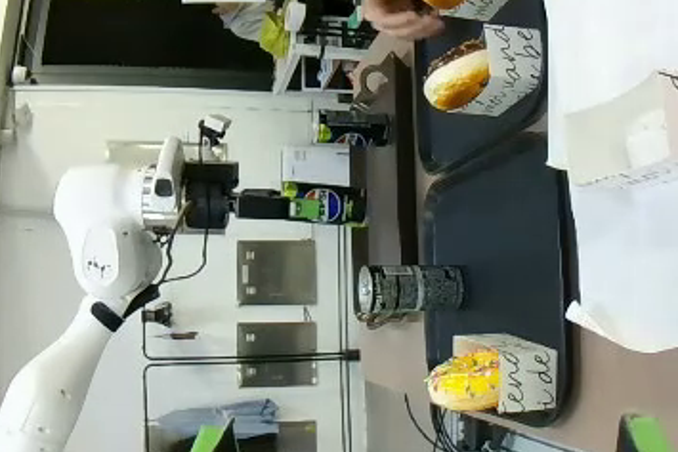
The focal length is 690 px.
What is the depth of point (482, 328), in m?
0.73
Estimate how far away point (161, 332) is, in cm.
338.9
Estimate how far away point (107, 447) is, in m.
3.36
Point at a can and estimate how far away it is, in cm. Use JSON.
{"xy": [350, 128], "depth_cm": 102.3}
